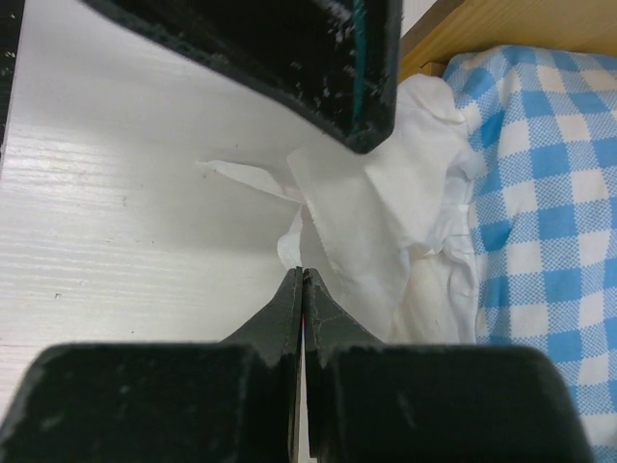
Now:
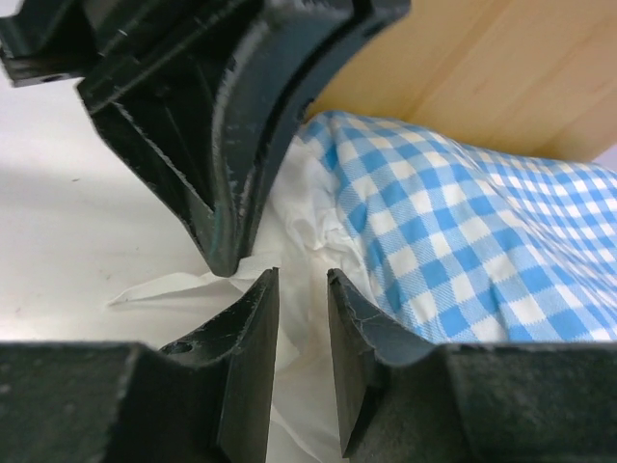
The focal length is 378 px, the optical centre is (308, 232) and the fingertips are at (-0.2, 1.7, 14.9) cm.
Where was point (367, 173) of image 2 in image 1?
[533, 178]
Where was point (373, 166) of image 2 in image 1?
[545, 171]
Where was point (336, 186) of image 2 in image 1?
[481, 175]
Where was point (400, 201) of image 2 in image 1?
[563, 238]
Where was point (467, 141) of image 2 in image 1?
out of view
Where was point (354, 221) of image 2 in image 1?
[486, 237]
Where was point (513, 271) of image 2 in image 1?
out of view
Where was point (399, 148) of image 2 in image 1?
[600, 142]
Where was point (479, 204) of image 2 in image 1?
out of view
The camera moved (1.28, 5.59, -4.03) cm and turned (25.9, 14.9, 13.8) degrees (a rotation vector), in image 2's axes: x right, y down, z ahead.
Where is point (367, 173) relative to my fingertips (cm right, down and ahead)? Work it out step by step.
Same point in image 1: (533, 178)
Lens distortion: small
With the camera's turn undone = (533, 178) rotated by (-25.9, -14.9, -13.8) degrees = (419, 311)
Shift in y = 311 − 173 = 138 px
Pixels from centre = 311 − 232 = 79 px
Depth = (focal length × move down − pixels from centre × move ahead) / shift = (378 × 5.59 − 79 × (-4.03)) / 138 = (2113.02 − (-318.37)) / 138 = 2431.39 / 138 = 17.6 cm
Right of the camera = (x − centre x) × depth / focal length = (367 − 308) × 17.6 / 378 = 2.7 cm
Down from the camera = (y − centre y) × depth / focal length = (173 − 232) × 17.6 / 378 = -2.7 cm
From the fingertips = (right, down, depth) − fingertips = (2.7, -2.7, 17.6) − (-0.2, 1.7, 14.9) = (2.9, -4.4, 2.7) cm
Between the fingers? no
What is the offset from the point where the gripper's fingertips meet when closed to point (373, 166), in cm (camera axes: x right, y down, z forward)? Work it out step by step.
Same point in image 1: (545, 171)
Lens distortion: small
With the camera's turn undone = (545, 171) rotated by (-25.9, -14.9, -13.8) degrees = (426, 303)
Shift in y = 303 − 166 = 137 px
Pixels from centre = 303 − 232 = 71 px
Depth = (focal length × move down − pixels from centre × move ahead) / shift = (378 × 5.59 − 71 × (-4.03)) / 137 = (2113.02 − (-286.13)) / 137 = 2399.15 / 137 = 17.5 cm
Right of the camera = (x − centre x) × depth / focal length = (373 − 308) × 17.5 / 378 = 3.0 cm
Down from the camera = (y − centre y) × depth / focal length = (166 − 232) × 17.5 / 378 = -3.1 cm
From the fingertips = (right, down, depth) − fingertips = (3.0, -3.1, 17.5) − (-0.2, 1.7, 14.9) = (3.2, -4.8, 2.6) cm
Between the fingers? no
